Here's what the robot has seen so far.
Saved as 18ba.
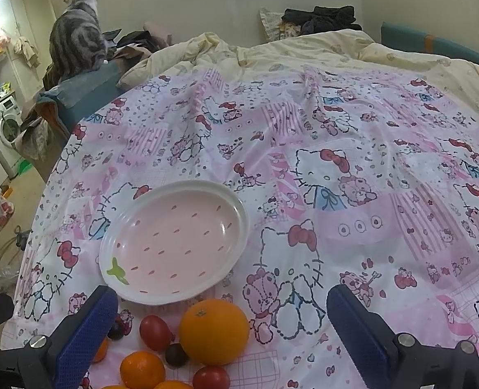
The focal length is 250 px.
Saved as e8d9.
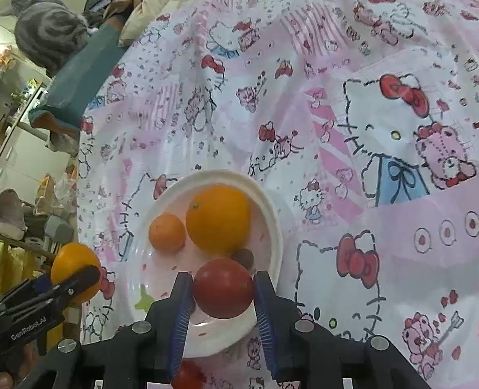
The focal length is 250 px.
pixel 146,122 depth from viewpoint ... 40.9 centimetres
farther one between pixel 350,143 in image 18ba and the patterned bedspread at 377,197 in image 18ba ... pixel 350,143 in image 18ba
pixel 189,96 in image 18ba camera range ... 63.2 centimetres
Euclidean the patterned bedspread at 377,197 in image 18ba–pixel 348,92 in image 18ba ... 38.4 centimetres
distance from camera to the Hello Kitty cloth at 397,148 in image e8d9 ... 17.6 centimetres
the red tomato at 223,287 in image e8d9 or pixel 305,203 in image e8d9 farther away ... pixel 305,203 in image e8d9
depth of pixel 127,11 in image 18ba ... 119.9 centimetres
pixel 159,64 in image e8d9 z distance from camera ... 47.6 centimetres
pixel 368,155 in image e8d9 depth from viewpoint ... 19.0 centimetres
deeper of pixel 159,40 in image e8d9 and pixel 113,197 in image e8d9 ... pixel 159,40 in image e8d9
